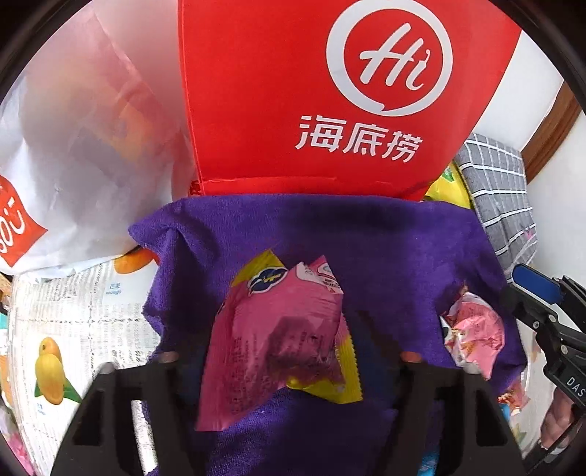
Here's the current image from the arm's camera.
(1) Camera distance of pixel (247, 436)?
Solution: 10.7 cm.
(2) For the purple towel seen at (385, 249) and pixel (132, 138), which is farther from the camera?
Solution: It would be the purple towel seen at (385, 249).
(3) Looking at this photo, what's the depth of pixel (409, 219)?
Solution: 19.8 cm from the camera.
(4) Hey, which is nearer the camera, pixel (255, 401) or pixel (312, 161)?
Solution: Pixel (255, 401) is the nearer one.
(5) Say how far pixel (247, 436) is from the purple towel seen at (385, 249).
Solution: That's roughly 18.8 cm.
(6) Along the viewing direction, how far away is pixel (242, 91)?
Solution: Roughly 9.3 cm.
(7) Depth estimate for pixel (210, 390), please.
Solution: Looks like 6.9 cm.
